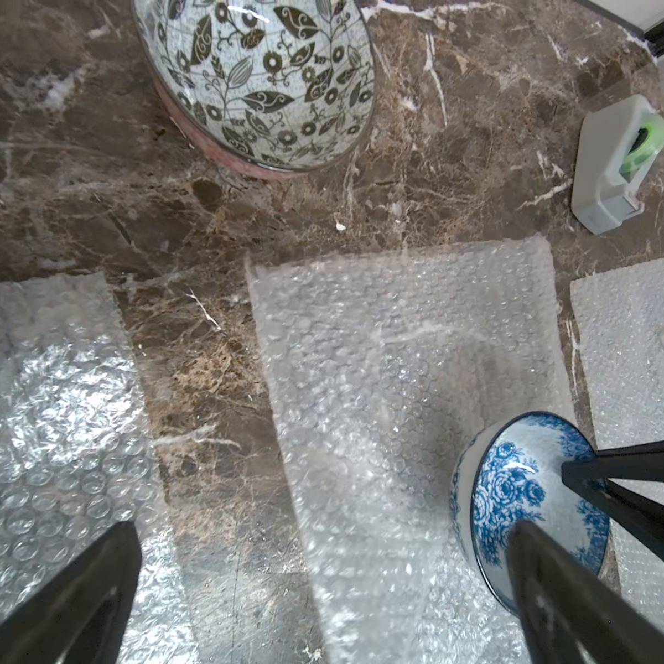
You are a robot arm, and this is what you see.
If the leaf-patterned bowl near (265, 70) were picked up and set down at the blue-patterned bowl near (505, 478), it would have traveled across the image to the right.
Considering only the image's vertical axis, the way the leaf-patterned bowl near (265, 70) lies from the blue-patterned bowl near (505, 478) is up.
